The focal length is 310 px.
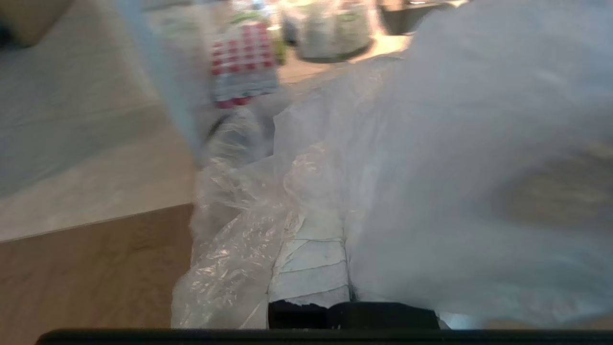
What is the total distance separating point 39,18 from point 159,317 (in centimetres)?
222.1

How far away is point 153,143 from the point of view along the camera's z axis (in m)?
1.159

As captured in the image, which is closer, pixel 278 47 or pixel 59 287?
pixel 59 287

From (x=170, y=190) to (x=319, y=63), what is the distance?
898 mm

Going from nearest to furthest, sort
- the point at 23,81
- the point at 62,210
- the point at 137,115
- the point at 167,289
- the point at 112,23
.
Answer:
1. the point at 167,289
2. the point at 62,210
3. the point at 137,115
4. the point at 23,81
5. the point at 112,23

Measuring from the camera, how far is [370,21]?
1432 mm

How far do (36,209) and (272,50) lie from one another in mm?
963

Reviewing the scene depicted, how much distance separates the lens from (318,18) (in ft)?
4.587

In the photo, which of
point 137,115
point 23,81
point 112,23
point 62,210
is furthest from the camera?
point 112,23

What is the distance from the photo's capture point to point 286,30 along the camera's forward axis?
1.568 meters

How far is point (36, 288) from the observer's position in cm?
80.4

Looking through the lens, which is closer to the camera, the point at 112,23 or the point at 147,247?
the point at 147,247

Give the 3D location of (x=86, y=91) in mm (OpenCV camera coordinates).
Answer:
(-1040, -385, 1445)

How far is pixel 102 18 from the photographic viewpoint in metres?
2.075

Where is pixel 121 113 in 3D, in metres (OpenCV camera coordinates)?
(-0.789, -0.256, 1.310)

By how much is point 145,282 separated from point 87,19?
2.134m

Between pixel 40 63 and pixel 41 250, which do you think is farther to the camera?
pixel 40 63

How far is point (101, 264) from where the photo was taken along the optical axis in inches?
32.99

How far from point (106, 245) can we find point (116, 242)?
2.6cm

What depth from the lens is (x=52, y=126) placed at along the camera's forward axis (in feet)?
4.197

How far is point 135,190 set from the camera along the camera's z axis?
3.308ft

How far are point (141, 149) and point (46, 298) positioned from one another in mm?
547

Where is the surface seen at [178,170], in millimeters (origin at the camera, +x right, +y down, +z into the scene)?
(-440, -11, 1056)
